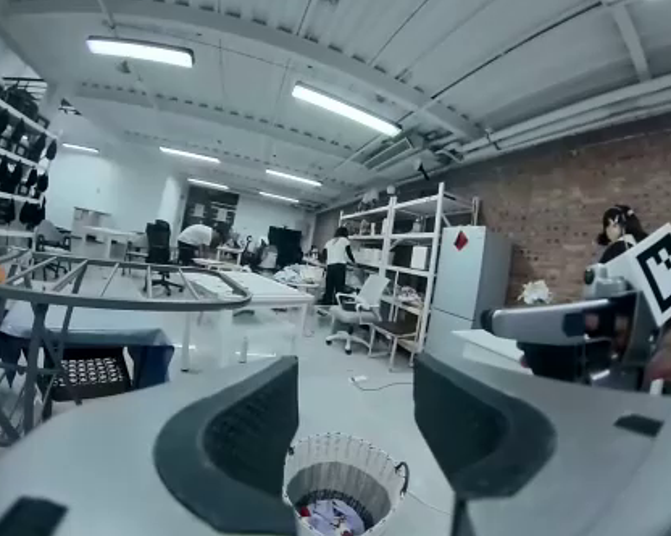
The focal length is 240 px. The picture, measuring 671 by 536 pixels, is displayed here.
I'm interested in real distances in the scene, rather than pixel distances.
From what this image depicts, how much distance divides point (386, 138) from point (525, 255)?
8.160ft

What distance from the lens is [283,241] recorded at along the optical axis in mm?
5614

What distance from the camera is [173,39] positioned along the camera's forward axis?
161.4 centimetres

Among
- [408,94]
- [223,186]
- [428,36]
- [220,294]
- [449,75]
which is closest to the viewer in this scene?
[220,294]

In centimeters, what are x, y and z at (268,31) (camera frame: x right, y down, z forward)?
(-64.1, -202.2, 150.8)

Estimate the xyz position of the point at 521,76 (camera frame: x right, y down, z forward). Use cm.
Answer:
(169.0, -171.2, 142.0)

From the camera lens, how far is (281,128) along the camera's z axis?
3541 millimetres

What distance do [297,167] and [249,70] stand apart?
9.820 ft

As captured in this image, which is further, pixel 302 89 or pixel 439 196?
pixel 439 196

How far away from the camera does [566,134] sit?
148.9 centimetres

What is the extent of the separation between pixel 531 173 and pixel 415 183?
6.793ft

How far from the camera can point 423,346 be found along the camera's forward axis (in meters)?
2.51

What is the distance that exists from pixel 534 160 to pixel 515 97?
0.70 m

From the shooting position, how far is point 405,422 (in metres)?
1.55

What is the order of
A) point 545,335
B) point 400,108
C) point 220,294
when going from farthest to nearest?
1. point 400,108
2. point 220,294
3. point 545,335

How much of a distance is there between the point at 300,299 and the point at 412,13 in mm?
2242

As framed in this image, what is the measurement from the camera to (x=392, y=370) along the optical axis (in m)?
2.38

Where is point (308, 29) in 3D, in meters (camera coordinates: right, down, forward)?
(-0.282, -2.041, 1.520)

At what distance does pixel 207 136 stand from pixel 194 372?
4363 millimetres

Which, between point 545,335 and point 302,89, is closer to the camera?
point 545,335

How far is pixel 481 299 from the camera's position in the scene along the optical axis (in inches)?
77.85

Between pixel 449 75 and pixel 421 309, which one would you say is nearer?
pixel 449 75

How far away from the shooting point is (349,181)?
5.26 m
